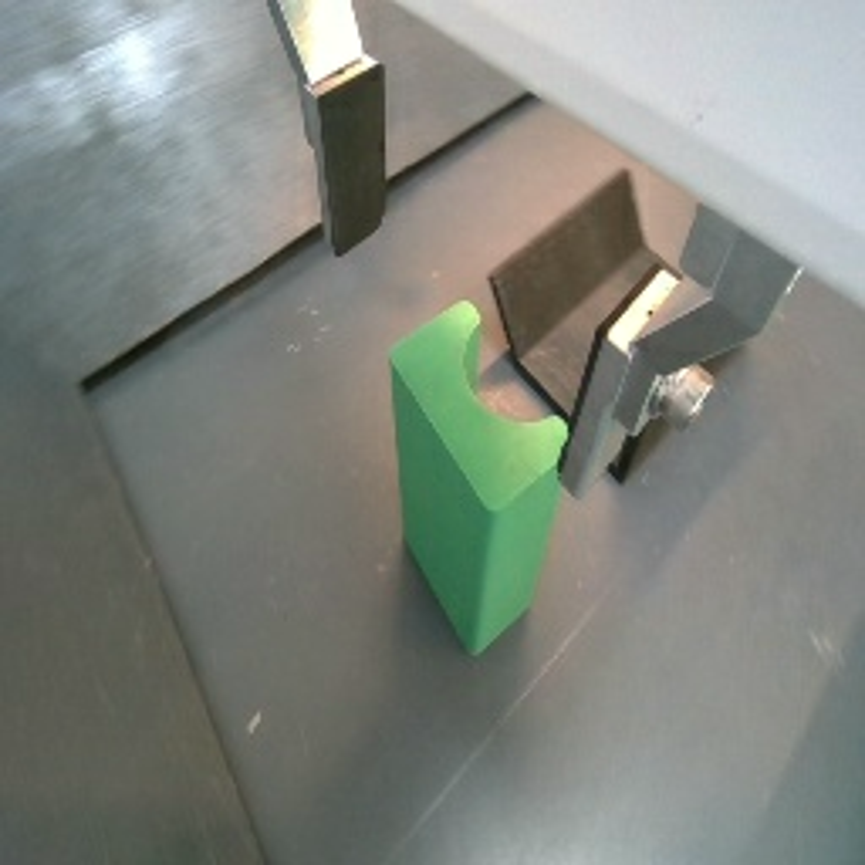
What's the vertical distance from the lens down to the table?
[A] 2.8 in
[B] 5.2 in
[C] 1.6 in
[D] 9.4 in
D

